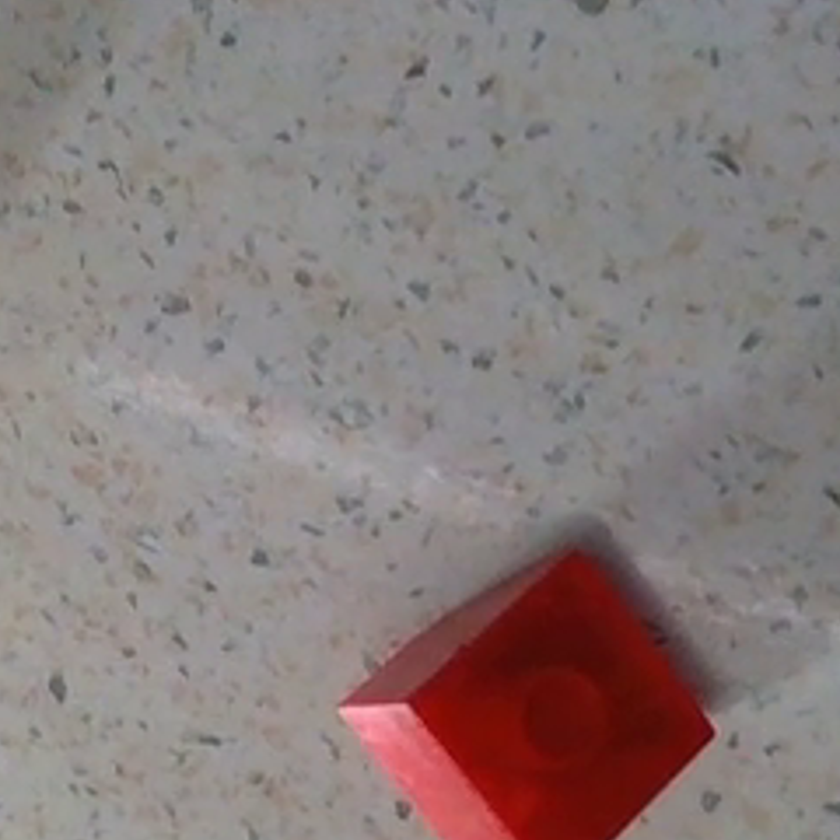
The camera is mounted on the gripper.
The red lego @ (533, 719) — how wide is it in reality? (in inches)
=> Around 1.6 in
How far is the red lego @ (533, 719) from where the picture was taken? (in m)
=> Around 0.176 m
